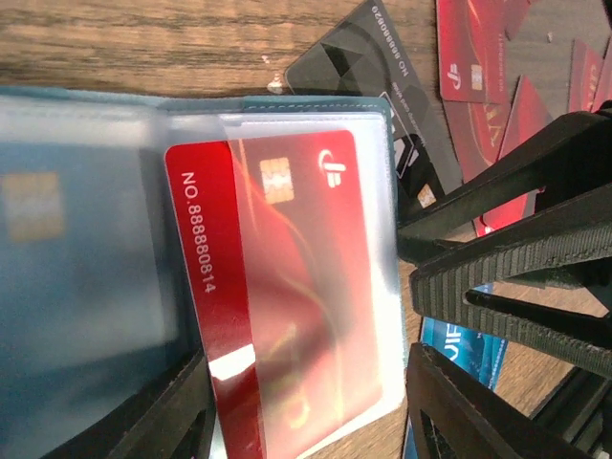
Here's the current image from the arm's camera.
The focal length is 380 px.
After turning this image a quarter turn clockwise, is the black card near (360, 59) below or above the blue credit card near (479, 353)?
=> Above
Which of the blue credit card near (479, 353) or the black card near (360, 59) could the wrist camera touch with a shorter straight move?
=> The black card
With one ping from a sonar on the camera, would it pick up the echo off the black card near (360, 59) before the one off the blue credit card near (479, 353)?
=> Yes
If I put my fingers on the right side of the blue credit card near (479, 353), from the camera's view, are they between the blue credit card near (479, 353) and the black card near (360, 59)?
=> No
